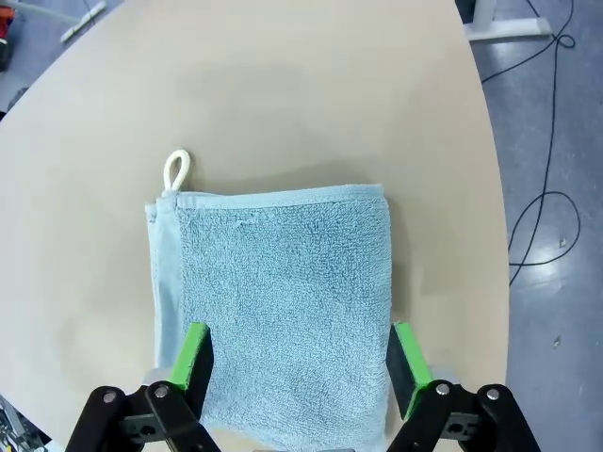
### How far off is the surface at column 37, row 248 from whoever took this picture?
34.3 cm

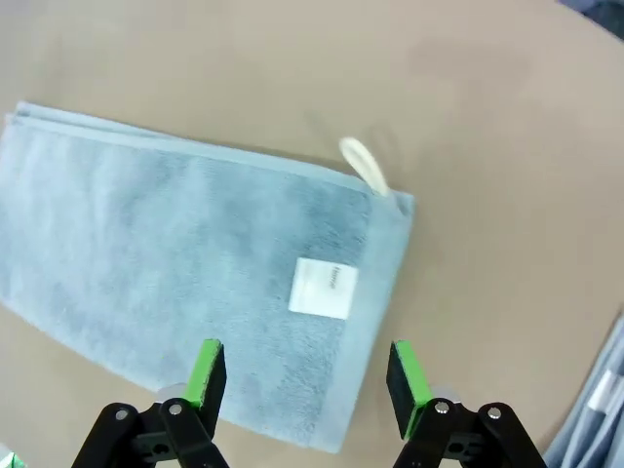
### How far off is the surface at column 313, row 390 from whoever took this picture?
21.1 cm

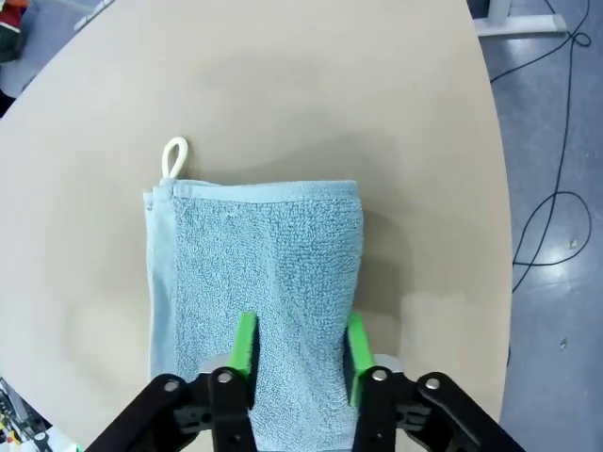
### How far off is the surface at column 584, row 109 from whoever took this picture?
74.8 cm

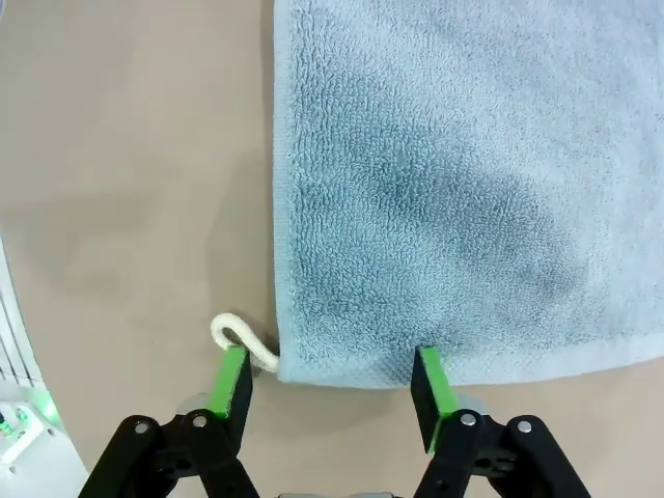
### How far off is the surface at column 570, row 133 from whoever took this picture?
12.1 cm

